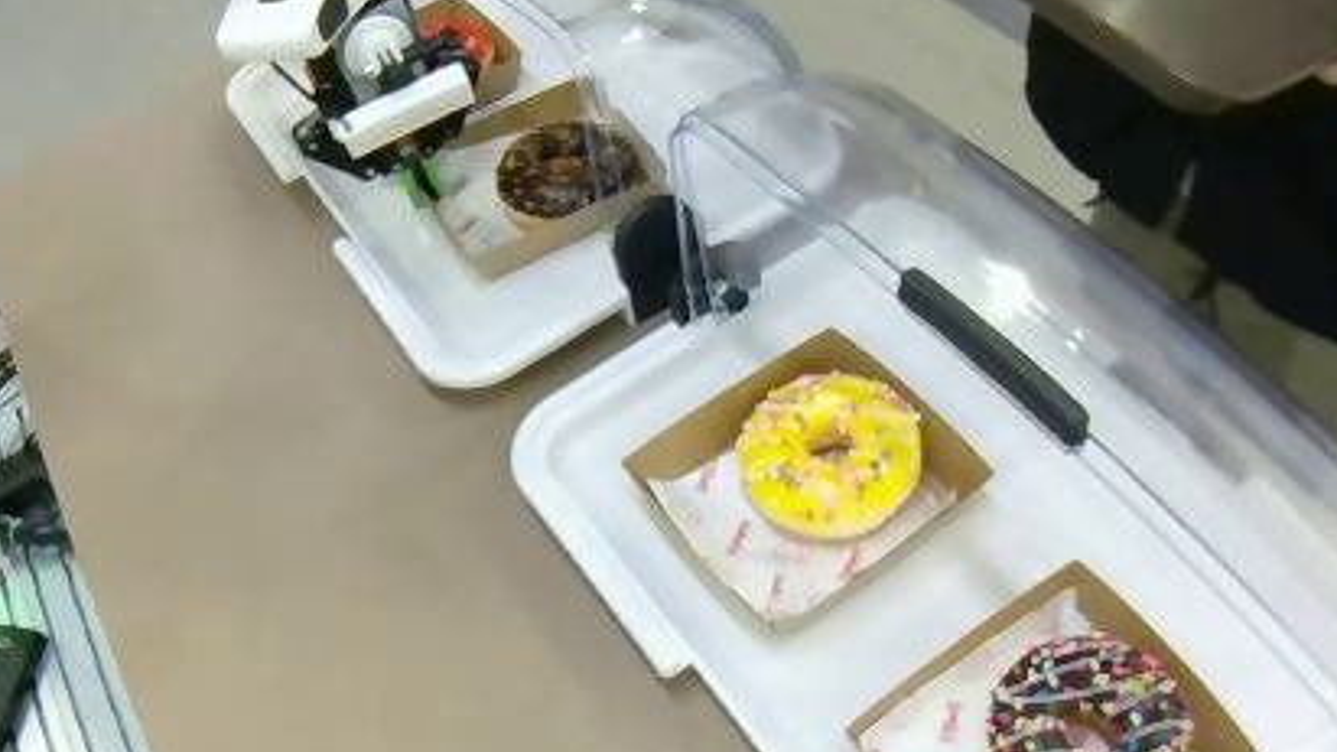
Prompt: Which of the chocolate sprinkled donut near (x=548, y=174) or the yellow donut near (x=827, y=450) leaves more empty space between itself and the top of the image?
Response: The yellow donut.

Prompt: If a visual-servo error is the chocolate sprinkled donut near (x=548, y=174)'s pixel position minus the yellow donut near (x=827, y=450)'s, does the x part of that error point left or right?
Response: Left.

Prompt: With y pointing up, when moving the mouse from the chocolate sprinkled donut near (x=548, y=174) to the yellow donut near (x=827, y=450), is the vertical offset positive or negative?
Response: Negative.

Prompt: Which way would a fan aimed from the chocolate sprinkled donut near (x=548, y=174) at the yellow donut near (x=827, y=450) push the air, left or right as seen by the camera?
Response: Right.

